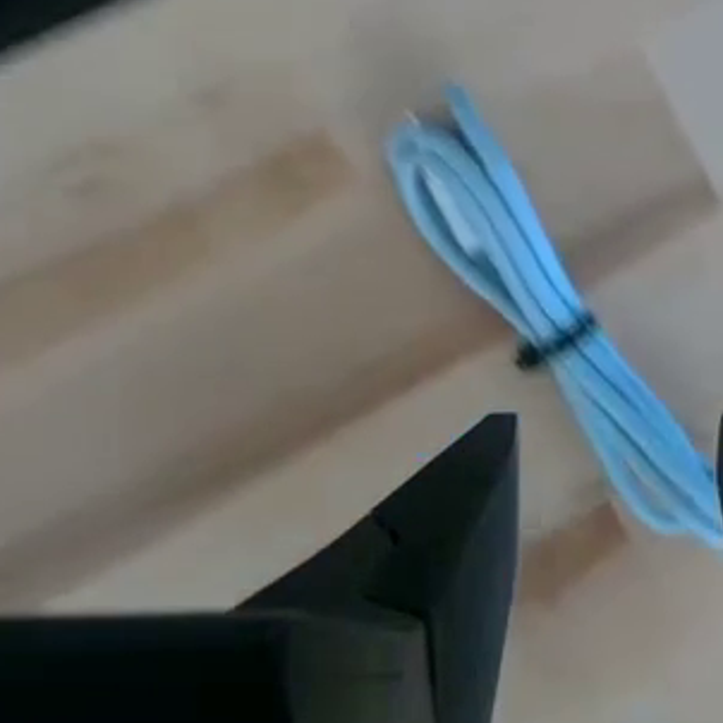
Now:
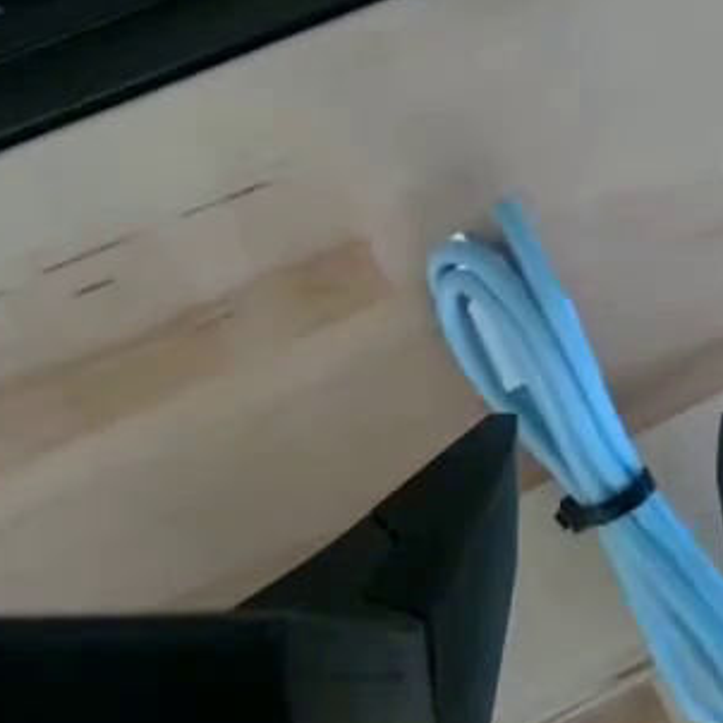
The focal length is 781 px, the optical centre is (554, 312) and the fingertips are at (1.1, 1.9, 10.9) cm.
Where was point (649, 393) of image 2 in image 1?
[591, 251]
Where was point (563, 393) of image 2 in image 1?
[515, 249]
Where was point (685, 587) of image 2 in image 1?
[629, 408]
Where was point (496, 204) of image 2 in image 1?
[446, 91]
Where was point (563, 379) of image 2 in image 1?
[514, 237]
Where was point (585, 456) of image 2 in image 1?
[538, 305]
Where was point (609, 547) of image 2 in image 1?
[562, 380]
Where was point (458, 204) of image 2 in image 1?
[408, 92]
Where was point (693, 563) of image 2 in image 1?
[634, 389]
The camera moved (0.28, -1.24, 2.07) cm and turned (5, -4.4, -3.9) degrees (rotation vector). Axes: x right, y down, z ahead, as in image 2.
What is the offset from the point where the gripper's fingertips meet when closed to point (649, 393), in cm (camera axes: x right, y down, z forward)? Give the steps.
Match in image 1: (591, 251)
Lens distortion: small
Corrected for the turn = (591, 251) rotated by (-5, 4.4, 3.9) degrees = (653, 324)
Parallax in y = 324 - 393 = -69 px
Pixels from centre = 324 - 312 = 12 px
Depth = (focal length · move down - pixels from centre · move ahead) / parallax = (781 · (-1.24) - 12 · 2.07) / (-69) = (-968.44 - 24.84) / (-69) = -993.28 / (-69) = 14.4 cm
Right of the camera = (x - centre x) · depth / focal length = (649 - 554) · 14.4 / 781 = 1.8 cm
Down from the camera = (y - centre y) · depth / focal length = (393 - 312) · 14.4 / 781 = 1.5 cm
From the fingertips = (right, down, depth) - fingertips = (1.8, 1.5, 14.4) - (1.1, 1.9, 10.9) = (0.7, -0.4, 3.5) cm
Between the fingers? no
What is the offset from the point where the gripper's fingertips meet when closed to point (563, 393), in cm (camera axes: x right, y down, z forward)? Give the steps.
Match in image 1: (515, 249)
Lens distortion: small
Corrected for the turn = (515, 249) rotated by (-5, 4.4, 3.9) degrees = (577, 317)
Parallax in y = 317 - 393 = -76 px
Pixels from centre = 317 - 312 = 5 px
Depth = (focal length · move down - pixels from centre · move ahead) / parallax = (781 · (-1.24) - 5 · 2.07) / (-76) = (-968.44 - 10.35) / (-76) = -978.79 / (-76) = 12.9 cm
Right of the camera = (x - centre x) · depth / focal length = (563 - 554) · 12.9 / 781 = 0.1 cm
Down from the camera = (y - centre y) · depth / focal length = (393 - 312) · 12.9 / 781 = 1.3 cm
From the fingertips = (right, down, depth) - fingertips = (0.1, 1.3, 12.9) - (1.1, 1.9, 10.9) = (-1.0, -0.6, 2.0) cm
Between the fingers? no
